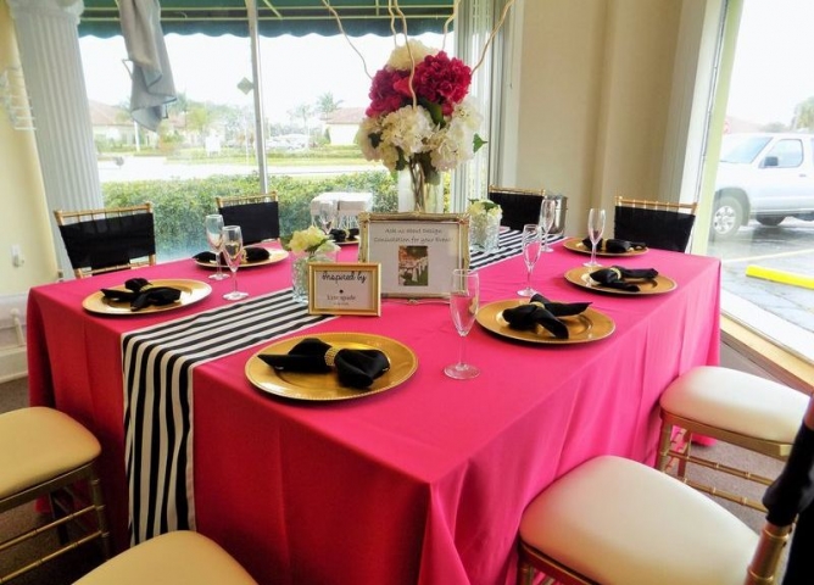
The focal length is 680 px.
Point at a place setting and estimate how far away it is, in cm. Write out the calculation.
Position in the image: (332, 366)
Edge pixels: (245, 371), (417, 361)
Span in the image = sqrt((417 - 245)**2 + (371 - 361)**2) = 172 px
Physical span ~ 33.9 cm
Distance from the camera = focal length * physical span / span in the image = 680 * 33.9 / 172 = 134.0 cm
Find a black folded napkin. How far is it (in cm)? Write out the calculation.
Position in the image: (330, 357)
Edge pixels: (261, 354), (389, 368)
Span in the image = sqrt((389 - 261)**2 + (368 - 354)**2) = 129 px
Physical span ~ 25.3 cm
Distance from the camera = focal length * physical span / span in the image = 680 * 25.3 / 129 = 133.4 cm
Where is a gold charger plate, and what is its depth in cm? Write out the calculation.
Position in the image: (329, 378)
Edge pixels: (246, 377), (417, 360)
Span in the image = sqrt((417 - 246)**2 + (377 - 360)**2) = 172 px
Physical span ~ 33.3 cm
Distance from the camera = focal length * physical span / span in the image = 680 * 33.3 / 172 = 131.7 cm
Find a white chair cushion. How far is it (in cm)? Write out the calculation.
Position in the image: (736, 402)
Edge pixels: (664, 390), (802, 416)
Span in the image = sqrt((802 - 664)**2 + (416 - 390)**2) = 140 px
Physical span ~ 38.9 cm
Distance from the camera = focal length * physical span / span in the image = 680 * 38.9 / 140 = 188.9 cm
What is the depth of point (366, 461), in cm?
109.1
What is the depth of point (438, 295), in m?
1.795
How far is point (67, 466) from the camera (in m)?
1.600
